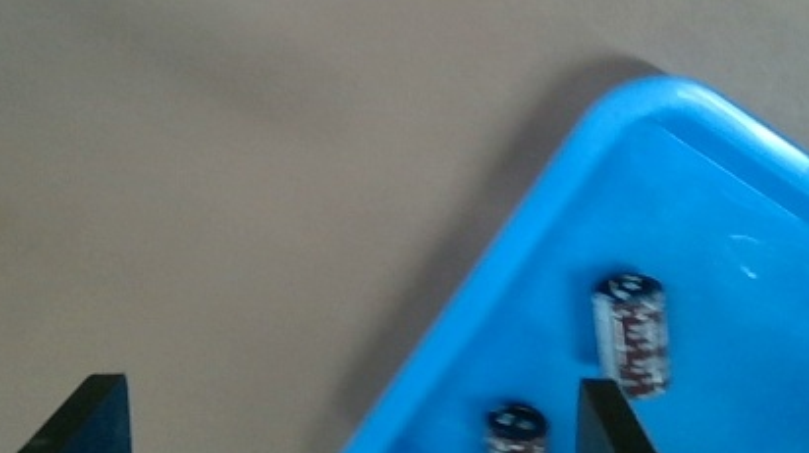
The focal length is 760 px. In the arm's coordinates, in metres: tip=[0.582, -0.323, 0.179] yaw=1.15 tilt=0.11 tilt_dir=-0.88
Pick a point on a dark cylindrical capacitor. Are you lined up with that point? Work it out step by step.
Dark cylindrical capacitor: pixel (515, 426)
Spot straight below the gripper: (398, 195)
Error right in the image ≈ 0.052 m
Error up in the image ≈ -0.103 m
Image right, in the arm's axes = (cos(yaw), sin(yaw)) = (cos(1.15), sin(1.15)) = (0.408, 0.913)
Image up, in the arm's axes = (-sin(yaw), cos(yaw)) = (-0.913, 0.408)
Move = error right · image right + error up · image up = 0.052 · (0.408, 0.913) + (-0.103) · (-0.913, 0.408) = (0.115, 0.005) m
Target = tip + move = (0.582, -0.323) + (0.115, 0.005) = (0.697, -0.318) m
Distance to move = √(0.115² + 0.005²) = 0.115 m
Lined up (within 0.02 m)? 0.115 ≥ 0.02, so no
